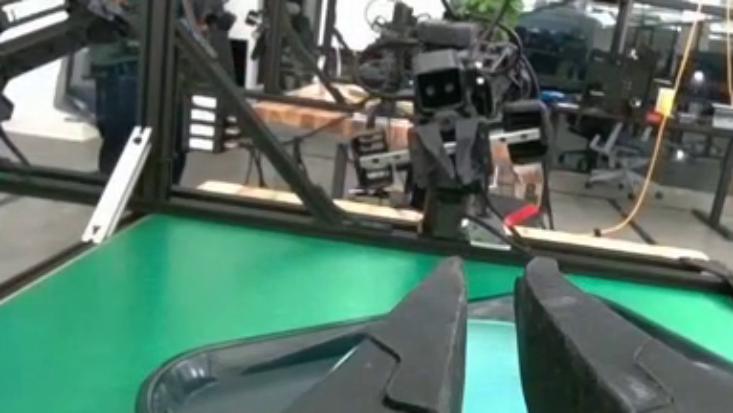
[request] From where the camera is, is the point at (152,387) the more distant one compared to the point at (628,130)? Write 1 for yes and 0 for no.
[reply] 0
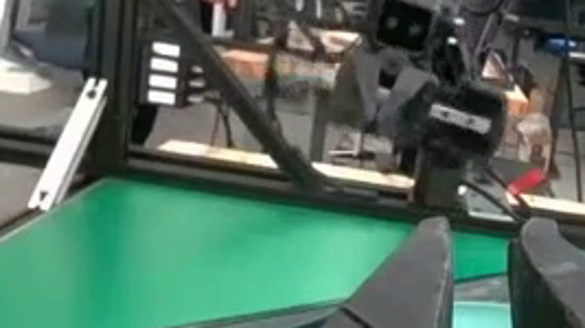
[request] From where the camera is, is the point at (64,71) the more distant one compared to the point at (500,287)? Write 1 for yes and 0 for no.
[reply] 1
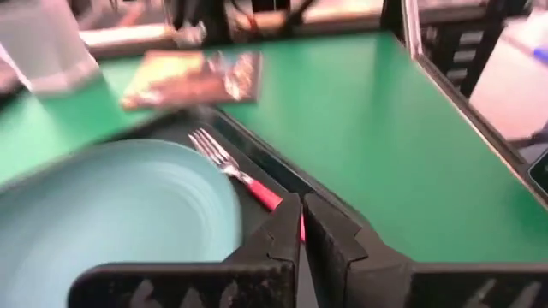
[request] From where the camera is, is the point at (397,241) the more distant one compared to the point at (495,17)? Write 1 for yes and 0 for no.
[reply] 0
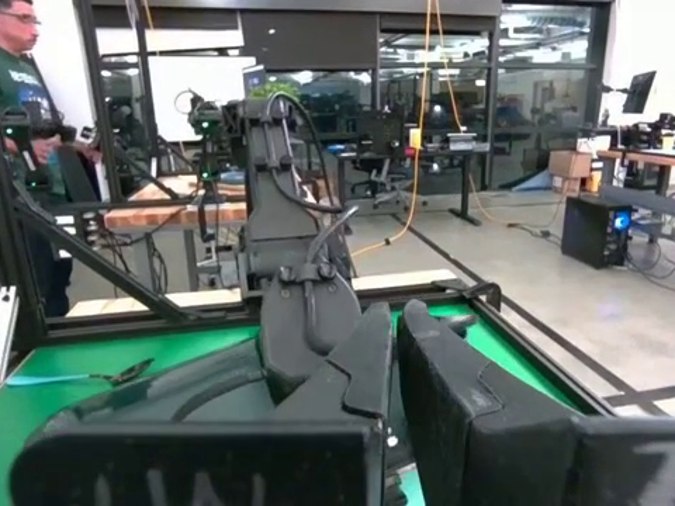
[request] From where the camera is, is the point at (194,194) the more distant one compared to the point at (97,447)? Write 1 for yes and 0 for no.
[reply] 1
